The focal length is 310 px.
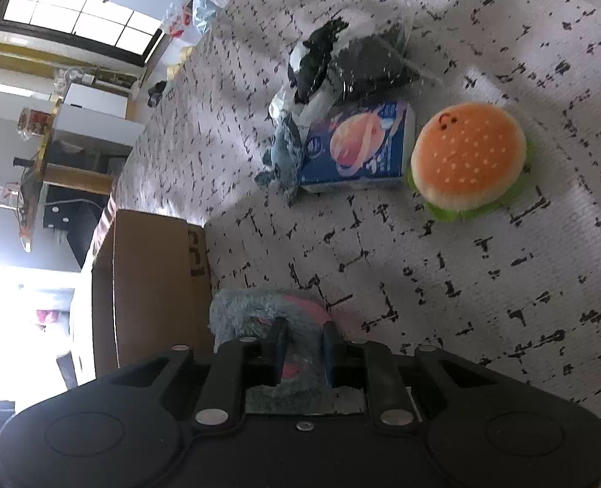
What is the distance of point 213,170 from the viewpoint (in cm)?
32.2

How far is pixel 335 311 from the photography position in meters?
0.18

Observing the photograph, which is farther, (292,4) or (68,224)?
(68,224)

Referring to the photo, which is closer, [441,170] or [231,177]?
[441,170]

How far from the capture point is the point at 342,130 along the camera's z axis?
17.4 cm

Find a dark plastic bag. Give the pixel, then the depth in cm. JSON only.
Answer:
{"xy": [376, 57], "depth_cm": 15.5}

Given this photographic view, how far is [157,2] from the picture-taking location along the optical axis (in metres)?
1.66

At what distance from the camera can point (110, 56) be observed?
2.21m

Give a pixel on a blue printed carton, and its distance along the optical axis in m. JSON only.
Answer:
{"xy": [360, 145], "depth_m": 0.162}

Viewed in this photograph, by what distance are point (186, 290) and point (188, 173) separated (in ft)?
0.56

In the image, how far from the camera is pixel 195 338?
0.794 feet

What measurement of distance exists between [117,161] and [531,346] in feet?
5.99

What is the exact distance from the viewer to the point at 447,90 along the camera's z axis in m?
0.15

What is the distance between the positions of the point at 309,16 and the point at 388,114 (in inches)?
6.97

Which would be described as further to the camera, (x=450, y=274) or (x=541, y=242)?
(x=450, y=274)

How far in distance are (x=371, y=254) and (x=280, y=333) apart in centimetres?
7.9

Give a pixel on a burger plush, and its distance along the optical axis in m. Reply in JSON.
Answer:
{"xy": [467, 153], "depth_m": 0.112}

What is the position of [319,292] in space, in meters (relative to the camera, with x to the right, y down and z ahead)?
(0.012, 0.030, 0.192)

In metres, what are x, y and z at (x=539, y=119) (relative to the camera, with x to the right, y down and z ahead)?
(0.115, -0.061, 0.111)

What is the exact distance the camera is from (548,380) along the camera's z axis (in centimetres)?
9.6
